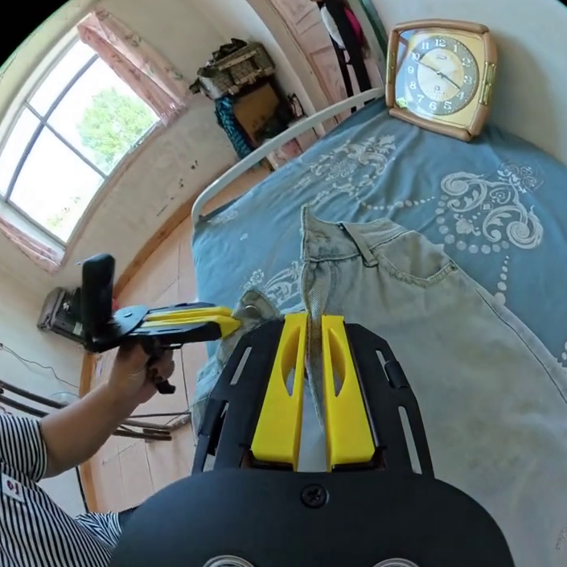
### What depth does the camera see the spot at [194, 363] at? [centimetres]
178.8

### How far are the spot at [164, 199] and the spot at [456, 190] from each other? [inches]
161.5

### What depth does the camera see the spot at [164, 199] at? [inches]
138.7

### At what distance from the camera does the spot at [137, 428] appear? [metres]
1.329

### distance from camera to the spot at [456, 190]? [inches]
19.4

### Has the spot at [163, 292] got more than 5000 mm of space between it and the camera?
no

